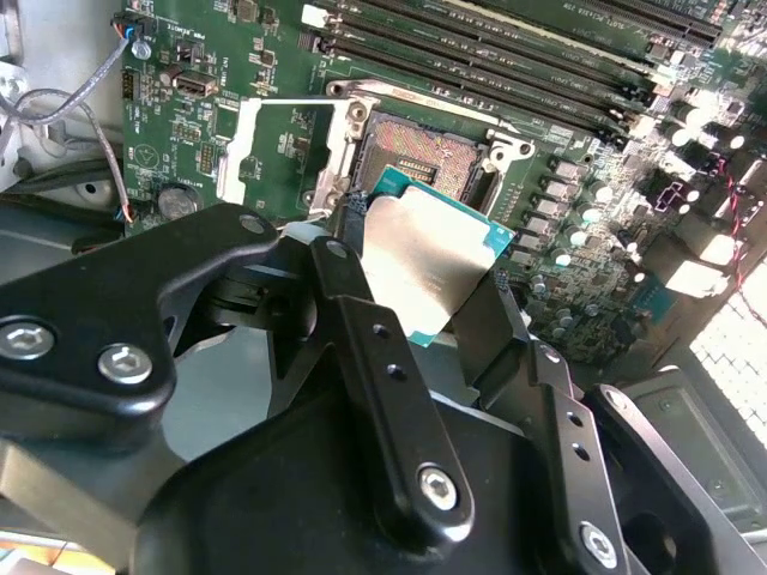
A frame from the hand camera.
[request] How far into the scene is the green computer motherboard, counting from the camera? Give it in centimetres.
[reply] Approx. 22.1 centimetres.
